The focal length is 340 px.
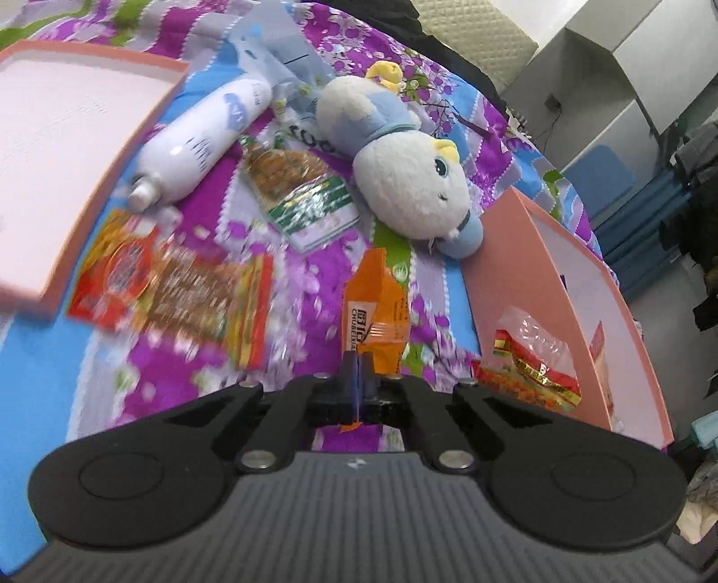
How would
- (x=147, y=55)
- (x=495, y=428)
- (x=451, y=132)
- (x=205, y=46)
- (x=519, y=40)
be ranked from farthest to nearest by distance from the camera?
(x=519, y=40), (x=451, y=132), (x=205, y=46), (x=147, y=55), (x=495, y=428)

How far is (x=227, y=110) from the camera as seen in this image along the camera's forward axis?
0.271 meters

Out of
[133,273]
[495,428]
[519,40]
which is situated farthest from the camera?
[519,40]

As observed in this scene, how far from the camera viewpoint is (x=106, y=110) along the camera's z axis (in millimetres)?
246

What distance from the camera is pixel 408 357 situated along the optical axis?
286 mm

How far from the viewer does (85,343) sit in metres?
0.149

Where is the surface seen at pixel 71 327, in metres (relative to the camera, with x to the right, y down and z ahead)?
(-0.176, 0.028, 0.148)

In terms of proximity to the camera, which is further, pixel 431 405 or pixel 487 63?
pixel 487 63

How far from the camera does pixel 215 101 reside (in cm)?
26.6

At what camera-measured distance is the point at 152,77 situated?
0.306 metres

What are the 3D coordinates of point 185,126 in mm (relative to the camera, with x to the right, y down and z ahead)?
(-143, -128, 230)

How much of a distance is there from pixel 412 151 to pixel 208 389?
10.90 inches

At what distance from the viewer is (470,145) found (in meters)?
0.600

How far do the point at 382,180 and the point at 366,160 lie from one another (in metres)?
0.029

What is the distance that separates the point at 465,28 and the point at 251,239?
6.080 ft

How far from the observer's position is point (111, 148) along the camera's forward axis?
0.753ft

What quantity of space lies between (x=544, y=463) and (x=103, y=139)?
37.1 cm

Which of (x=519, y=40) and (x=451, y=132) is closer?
(x=451, y=132)

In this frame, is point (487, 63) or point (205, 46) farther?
point (487, 63)

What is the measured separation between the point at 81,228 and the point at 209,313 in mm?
111

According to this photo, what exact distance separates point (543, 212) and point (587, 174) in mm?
1597

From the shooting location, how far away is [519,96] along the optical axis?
1.694 m

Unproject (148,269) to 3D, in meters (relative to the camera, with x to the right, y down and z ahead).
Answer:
(-0.146, -0.008, 0.201)
